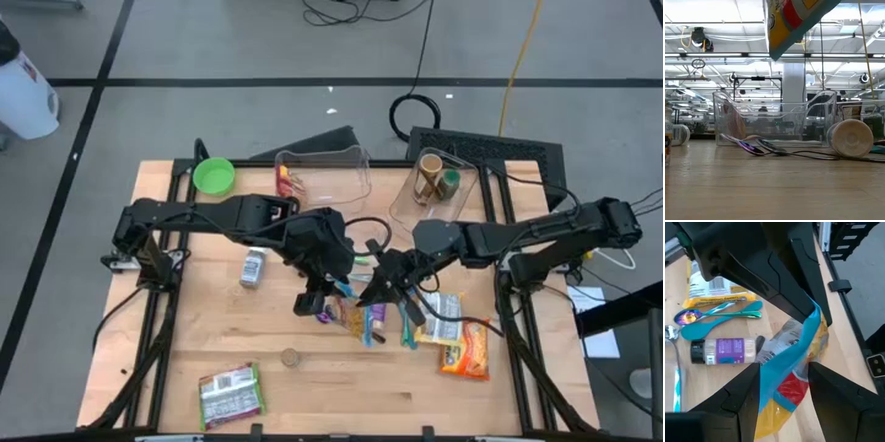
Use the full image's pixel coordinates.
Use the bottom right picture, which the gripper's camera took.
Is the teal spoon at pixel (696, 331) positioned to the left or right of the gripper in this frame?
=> Going by the photo, left.
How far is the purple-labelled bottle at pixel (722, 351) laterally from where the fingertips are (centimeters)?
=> For the purple-labelled bottle at pixel (722, 351): 8.2cm to the left.
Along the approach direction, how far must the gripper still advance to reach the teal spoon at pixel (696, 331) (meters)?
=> 0.263m forward.
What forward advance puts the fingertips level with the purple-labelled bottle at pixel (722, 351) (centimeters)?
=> 21.2cm more.
